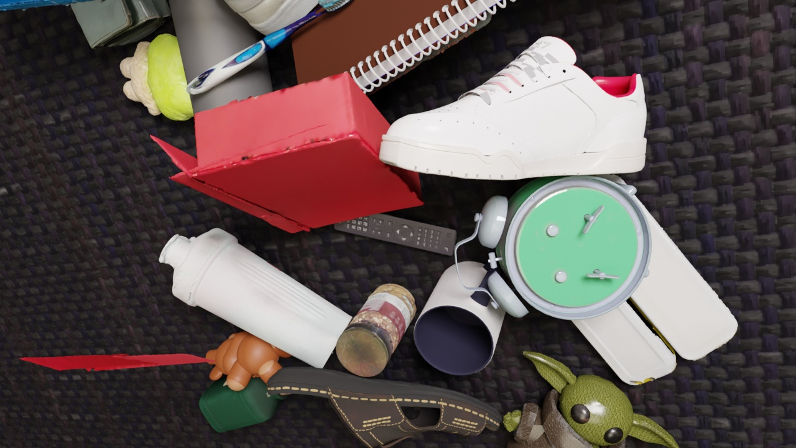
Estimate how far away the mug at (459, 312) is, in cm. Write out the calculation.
Edges: (460, 261), (460, 375)
Actual size across the line of sight ≈ 11.5 cm
Size in pixels = 375 - 261 = 114 px
Focal length ≈ 570 px
Distance = focal length · actual size / size in pixels = 570 · 11.5 / 114 = 57.5 cm
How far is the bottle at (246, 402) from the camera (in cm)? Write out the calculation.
Edges: (204, 417), (282, 397)
Actual size across the line of sight ≈ 10.6 cm
Size in pixels = √((282 - 204)² + (417 - 397)²) = 81 px
Distance = focal length · actual size / size in pixels = 570 · 10.6 / 81 = 74.6 cm
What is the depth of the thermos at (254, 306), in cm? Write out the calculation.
Edges: (165, 244), (337, 340)
Actual size across the line of sight ≈ 23.2 cm
Size in pixels = √((337 - 165)² + (340 - 244)²) = 197 px
Distance = focal length · actual size / size in pixels = 570 · 23.2 / 197 = 67.1 cm
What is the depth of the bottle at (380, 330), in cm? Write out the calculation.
Edges: (401, 285), (350, 372)
Actual size across the line of sight ≈ 10.9 cm
Size in pixels = √((401 - 350)² + (372 - 285)²) = 101 px
Distance = focal length · actual size / size in pixels = 570 · 10.9 / 101 = 61.5 cm
